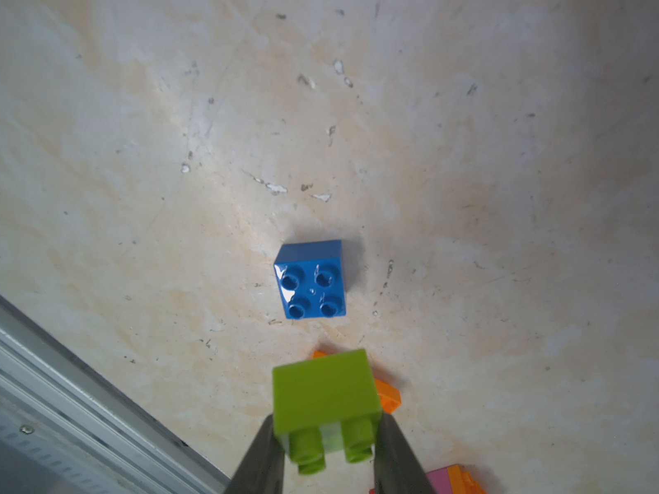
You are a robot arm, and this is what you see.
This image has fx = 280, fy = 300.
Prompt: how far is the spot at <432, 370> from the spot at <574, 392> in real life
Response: 95 mm.

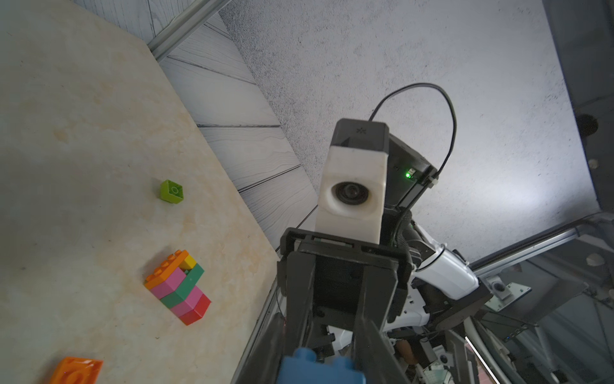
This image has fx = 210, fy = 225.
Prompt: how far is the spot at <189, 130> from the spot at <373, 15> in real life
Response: 586 mm.

